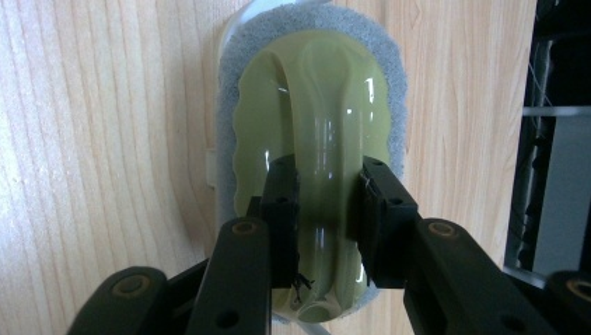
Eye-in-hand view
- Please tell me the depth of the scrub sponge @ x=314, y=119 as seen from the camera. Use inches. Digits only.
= 3.5
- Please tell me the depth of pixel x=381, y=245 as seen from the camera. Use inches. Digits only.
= 3.1
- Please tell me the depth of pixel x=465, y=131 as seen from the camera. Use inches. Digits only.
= 10.9
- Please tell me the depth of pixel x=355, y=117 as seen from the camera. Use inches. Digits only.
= 3.6
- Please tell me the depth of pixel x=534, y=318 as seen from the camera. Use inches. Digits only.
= 1.9
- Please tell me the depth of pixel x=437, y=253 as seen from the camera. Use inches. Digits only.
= 2.5
